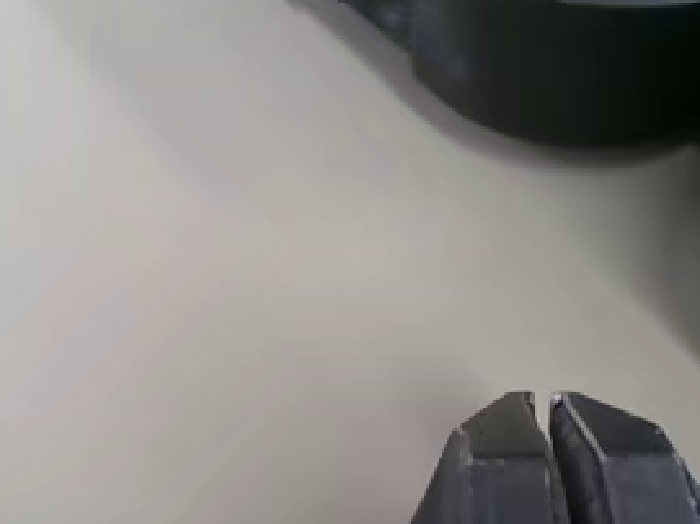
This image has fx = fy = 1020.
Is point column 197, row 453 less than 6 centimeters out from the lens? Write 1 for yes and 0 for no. 0
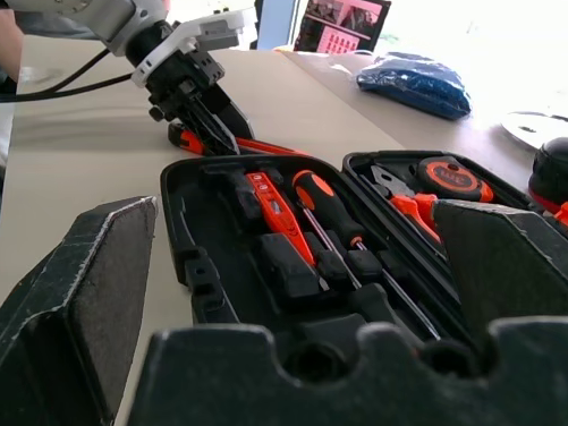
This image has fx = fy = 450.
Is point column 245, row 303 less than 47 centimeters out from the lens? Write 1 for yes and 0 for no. 1
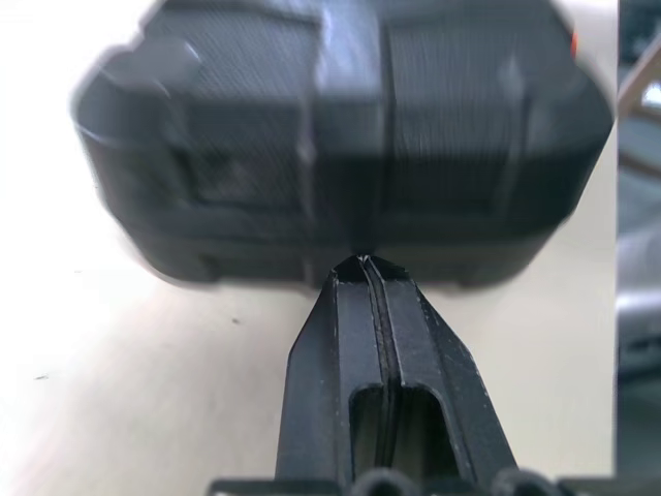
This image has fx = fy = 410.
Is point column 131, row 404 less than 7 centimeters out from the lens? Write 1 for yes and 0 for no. 0
